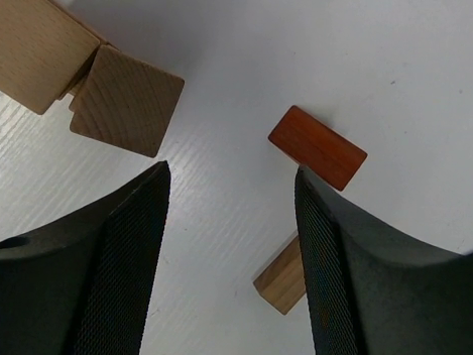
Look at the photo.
Question: To make the brown wood block seen at (304, 138) as far from the camera as the brown top block seen at (23, 45), which way would the brown wood block seen at (304, 138) need to move, away from the camera or toward the camera?
Answer: toward the camera

Question: After rotating the image 360 degrees, is the brown wood block seen at (304, 138) on the right or left of the brown top block seen at (23, 45)?
Answer: right

Question: If the robot visits the brown wood block seen at (304, 138) first and then the brown top block seen at (23, 45), which way does it travel between them, left or right?
Answer: left

